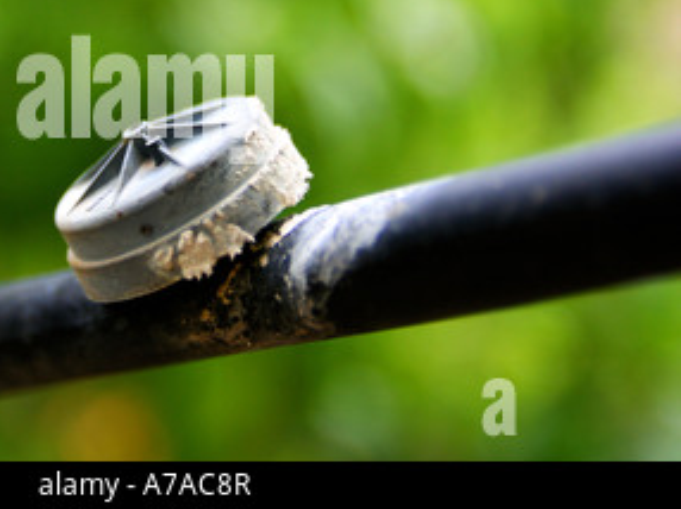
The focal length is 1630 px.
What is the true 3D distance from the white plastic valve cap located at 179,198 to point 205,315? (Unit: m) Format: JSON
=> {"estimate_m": 0.015}
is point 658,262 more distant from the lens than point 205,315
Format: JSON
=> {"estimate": false}
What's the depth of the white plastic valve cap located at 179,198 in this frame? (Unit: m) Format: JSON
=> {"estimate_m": 0.192}
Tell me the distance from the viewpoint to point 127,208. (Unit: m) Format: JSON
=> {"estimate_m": 0.193}
